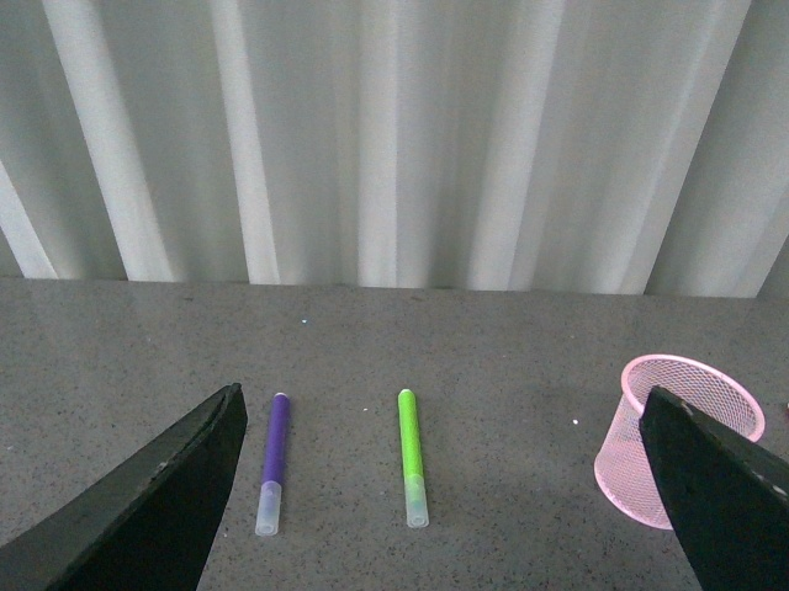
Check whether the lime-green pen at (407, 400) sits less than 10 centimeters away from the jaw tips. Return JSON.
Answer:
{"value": false}
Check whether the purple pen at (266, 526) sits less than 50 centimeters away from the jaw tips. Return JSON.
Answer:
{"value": true}
